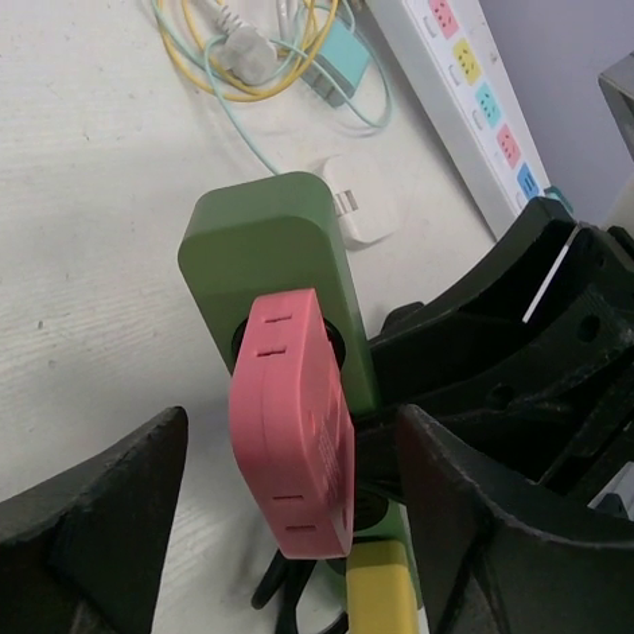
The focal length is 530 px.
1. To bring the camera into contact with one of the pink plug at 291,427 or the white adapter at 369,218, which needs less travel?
The pink plug
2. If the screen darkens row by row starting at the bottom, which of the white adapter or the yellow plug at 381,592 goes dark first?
The yellow plug
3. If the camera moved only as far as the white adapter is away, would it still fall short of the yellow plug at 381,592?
No
